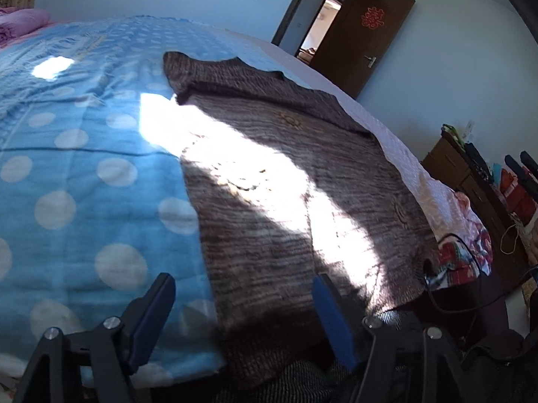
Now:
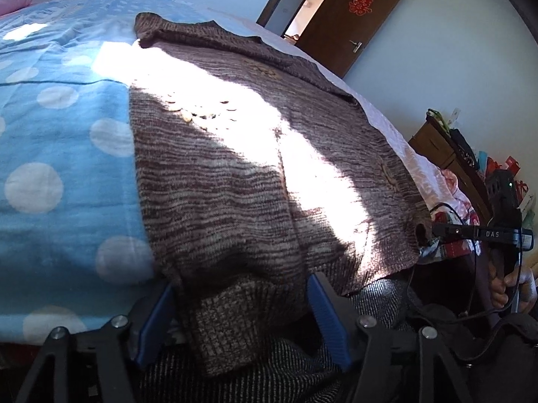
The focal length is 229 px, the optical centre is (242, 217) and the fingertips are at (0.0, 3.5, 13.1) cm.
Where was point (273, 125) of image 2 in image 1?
[302, 191]
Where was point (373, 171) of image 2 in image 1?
[387, 214]
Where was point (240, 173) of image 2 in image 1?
[278, 240]
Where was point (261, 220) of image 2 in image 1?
[293, 278]
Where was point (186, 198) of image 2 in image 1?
[241, 265]
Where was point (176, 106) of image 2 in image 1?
[222, 179]
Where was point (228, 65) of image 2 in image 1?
[260, 122]
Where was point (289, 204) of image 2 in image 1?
[314, 263]
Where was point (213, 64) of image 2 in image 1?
[246, 122]
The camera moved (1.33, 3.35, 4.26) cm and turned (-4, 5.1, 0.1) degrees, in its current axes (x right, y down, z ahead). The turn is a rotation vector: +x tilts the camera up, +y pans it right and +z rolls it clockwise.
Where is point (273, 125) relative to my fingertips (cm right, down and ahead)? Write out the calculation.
Match in image 1: (302, 191)
Lens distortion: too large to triangulate
Depth ≈ 17.6 cm
Right of the camera ≈ 2.5 cm
Down from the camera ≈ -7.5 cm
From the fingertips = (right, down, depth) − fingertips = (2.5, -7.5, 17.6) − (0.0, 3.5, 13.1) = (2.5, -11.0, 4.5) cm
Would closing now pinch that exact spot? no
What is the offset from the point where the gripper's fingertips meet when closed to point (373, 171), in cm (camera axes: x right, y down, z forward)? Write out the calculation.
Match in image 1: (387, 214)
Lens distortion: too large to triangulate
Depth ≈ 25.1 cm
Right of the camera ≈ 16.6 cm
Down from the camera ≈ -5.8 cm
From the fingertips = (right, down, depth) − fingertips = (16.6, -5.8, 25.1) − (0.0, 3.5, 13.1) = (16.6, -9.3, 12.0) cm
Would closing now pinch that exact spot? no
